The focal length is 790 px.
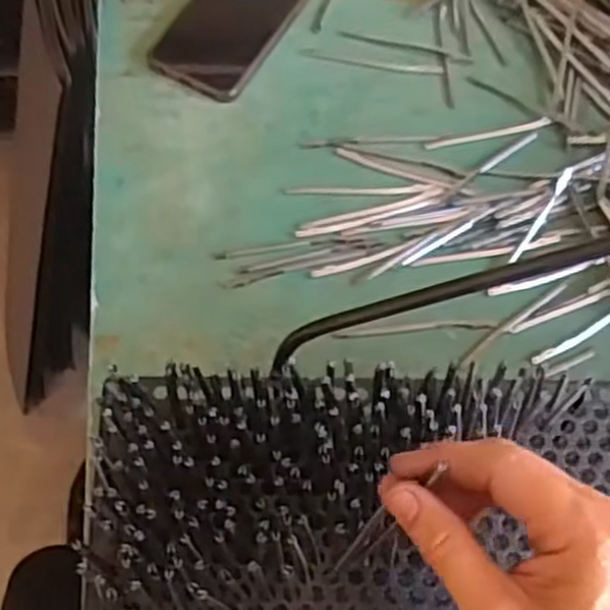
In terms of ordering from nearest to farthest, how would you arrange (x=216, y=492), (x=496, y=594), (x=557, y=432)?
(x=496, y=594) < (x=216, y=492) < (x=557, y=432)

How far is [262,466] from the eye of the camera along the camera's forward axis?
0.348 meters

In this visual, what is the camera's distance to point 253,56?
0.627m

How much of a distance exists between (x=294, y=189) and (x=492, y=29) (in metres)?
0.213

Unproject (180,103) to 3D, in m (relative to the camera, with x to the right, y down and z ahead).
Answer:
(-0.092, -0.147, 0.605)

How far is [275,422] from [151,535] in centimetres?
7.5

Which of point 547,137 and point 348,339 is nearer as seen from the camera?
point 348,339

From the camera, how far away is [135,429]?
361mm

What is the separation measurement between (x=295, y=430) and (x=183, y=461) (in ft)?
0.174

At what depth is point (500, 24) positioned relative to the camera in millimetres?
646

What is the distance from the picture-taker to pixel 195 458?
0.352 meters

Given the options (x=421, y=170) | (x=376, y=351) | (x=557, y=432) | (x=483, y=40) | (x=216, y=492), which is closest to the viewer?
(x=216, y=492)

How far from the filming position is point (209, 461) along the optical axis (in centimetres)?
35.1

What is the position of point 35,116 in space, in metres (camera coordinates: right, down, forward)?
(-0.258, -0.178, 0.779)

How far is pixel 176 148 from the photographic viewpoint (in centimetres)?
58.9

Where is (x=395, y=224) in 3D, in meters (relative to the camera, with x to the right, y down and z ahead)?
(0.063, -0.054, 0.562)

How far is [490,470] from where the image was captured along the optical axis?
0.281 metres

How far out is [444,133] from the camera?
59.4 centimetres

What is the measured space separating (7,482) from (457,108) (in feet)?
2.656

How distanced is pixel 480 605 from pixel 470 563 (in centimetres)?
1.5

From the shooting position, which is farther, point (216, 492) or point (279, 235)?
point (279, 235)

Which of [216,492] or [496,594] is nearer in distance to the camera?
[496,594]

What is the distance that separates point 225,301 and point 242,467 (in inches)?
7.86
